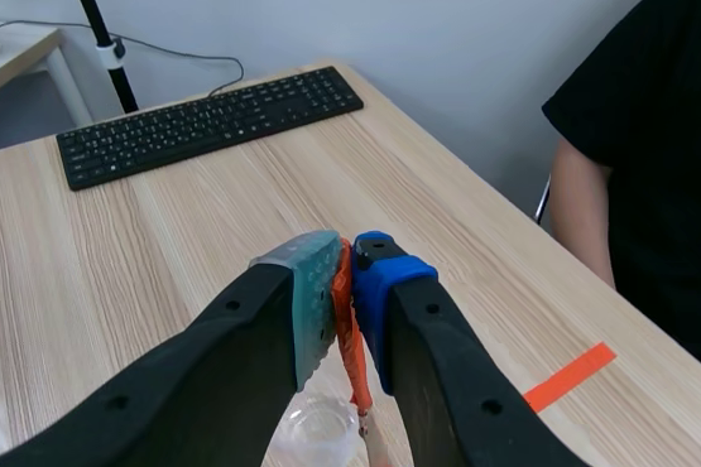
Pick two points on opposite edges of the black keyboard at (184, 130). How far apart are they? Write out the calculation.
Physical size ≈ 41.9 cm
Edge pixels: (64, 163), (351, 87)
Apparent size = √((351 − 64)² + (163 − 87)²) = 297 px
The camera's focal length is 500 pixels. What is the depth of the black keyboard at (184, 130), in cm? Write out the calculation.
Distance from the camera = focal length × physical size / apparent size = 500 × 41.9 / 297 = 70.5 cm
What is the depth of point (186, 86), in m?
0.963
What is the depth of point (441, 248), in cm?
58.2
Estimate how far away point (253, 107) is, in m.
0.742
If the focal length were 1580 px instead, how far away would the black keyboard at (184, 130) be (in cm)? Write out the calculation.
Distance from the camera = focal length × physical size / apparent size = 1580 × 41.9 / 297 = 222.9 cm
